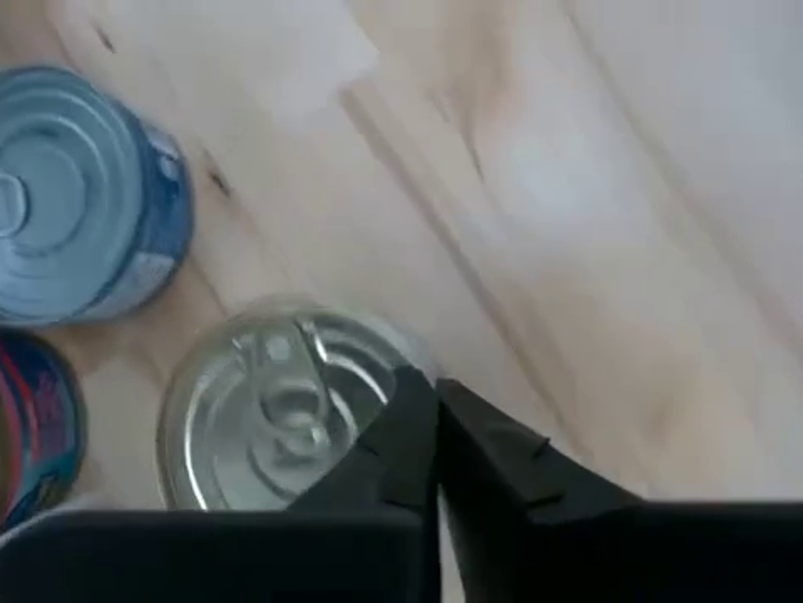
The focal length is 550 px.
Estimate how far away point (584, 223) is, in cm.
17.1
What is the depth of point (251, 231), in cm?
19.5
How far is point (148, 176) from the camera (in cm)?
17.0
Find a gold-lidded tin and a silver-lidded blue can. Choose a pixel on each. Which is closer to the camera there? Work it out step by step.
Gold-lidded tin: at (281, 391), depth ≈ 14.9 cm
Silver-lidded blue can: at (57, 211), depth ≈ 17.6 cm
Depths: 14.9 < 17.6
Answer: gold-lidded tin
